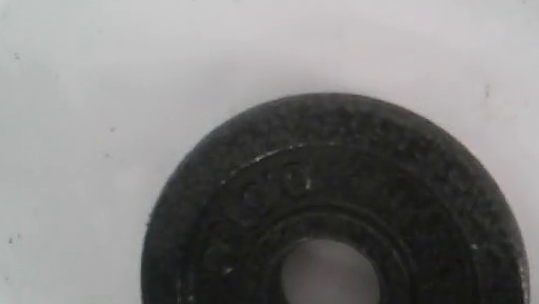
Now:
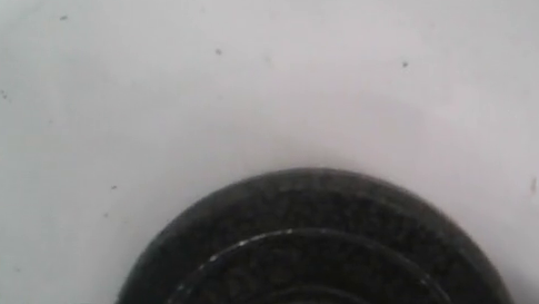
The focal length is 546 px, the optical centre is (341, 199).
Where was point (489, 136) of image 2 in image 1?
[442, 48]
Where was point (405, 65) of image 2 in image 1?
out of view
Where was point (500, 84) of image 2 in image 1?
out of view
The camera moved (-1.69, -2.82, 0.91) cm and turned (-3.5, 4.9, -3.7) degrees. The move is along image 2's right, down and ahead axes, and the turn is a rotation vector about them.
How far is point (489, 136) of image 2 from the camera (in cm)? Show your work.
Same point in image 1: (442, 48)
Lens distortion: small
Without the rotation = (442, 48) rotated by (3.5, -4.9, 3.7) degrees = (406, 19)
Parallax in y = 19 - 136 = -117 px
Pixels from centre = 19 - 199 = -180 px
Depth = (focal length * move down - pixels from centre * move ahead) / parallax = (546 * (-2.82) - (-180) * 0.91) / (-117) = (-1539.72 - (-163.8)) / (-117) = -1375.92 / (-117) = 11.8 cm
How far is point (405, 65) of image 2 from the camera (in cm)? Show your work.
Same point in image 1: out of view, so can't triangulate
Depth ~ 11.7 cm
